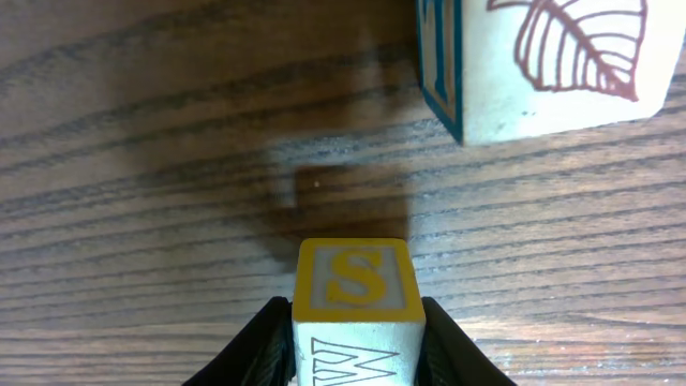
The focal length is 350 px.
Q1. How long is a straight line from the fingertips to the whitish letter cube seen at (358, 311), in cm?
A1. Something like 2.0 centimetres.

